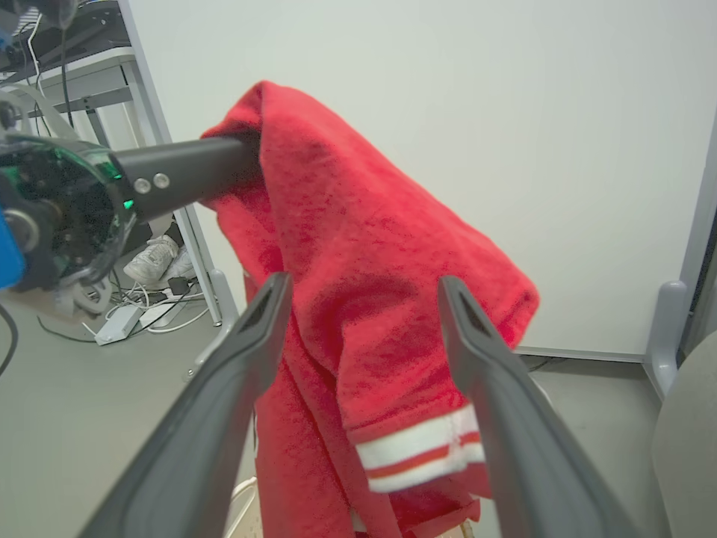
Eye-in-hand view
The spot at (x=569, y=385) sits 0.731 m from the camera.
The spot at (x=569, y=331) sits 0.691 m from the camera.
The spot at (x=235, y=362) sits 0.077 m from the camera.
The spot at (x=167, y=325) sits 1.206 m from the camera.
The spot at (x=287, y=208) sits 0.117 m from the camera.
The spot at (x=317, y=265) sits 0.116 m from the camera.
